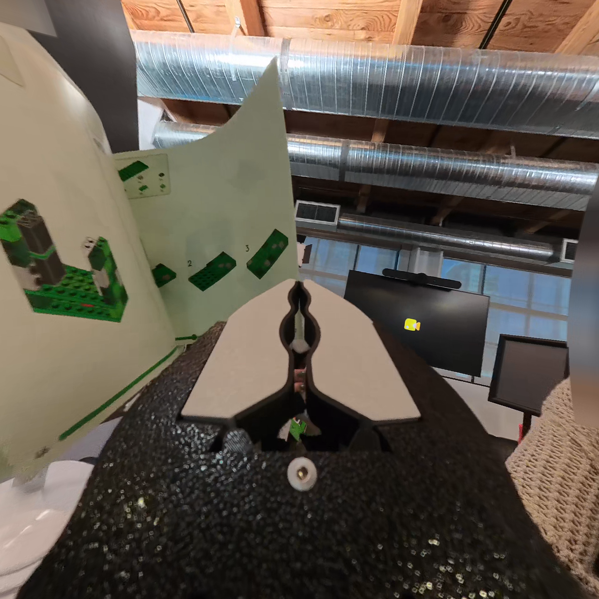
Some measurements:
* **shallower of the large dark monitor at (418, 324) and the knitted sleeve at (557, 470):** knitted sleeve
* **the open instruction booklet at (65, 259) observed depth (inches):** 4.4
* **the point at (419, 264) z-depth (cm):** 412.9
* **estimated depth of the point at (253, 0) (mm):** 1966
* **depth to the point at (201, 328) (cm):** 19.3
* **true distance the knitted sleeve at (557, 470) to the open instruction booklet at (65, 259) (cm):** 49.6
